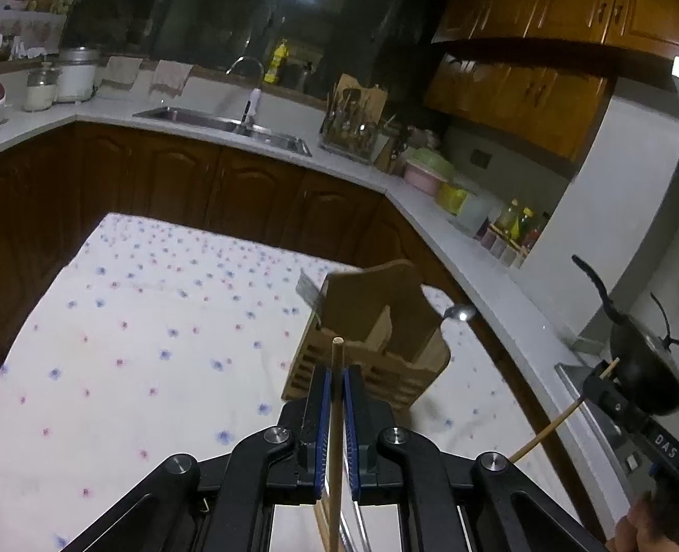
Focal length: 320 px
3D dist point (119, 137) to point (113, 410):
47.3 in
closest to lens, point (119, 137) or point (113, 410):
point (113, 410)
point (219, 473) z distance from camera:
2.3 in
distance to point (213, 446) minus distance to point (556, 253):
-22.6 in
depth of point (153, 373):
11.5 in
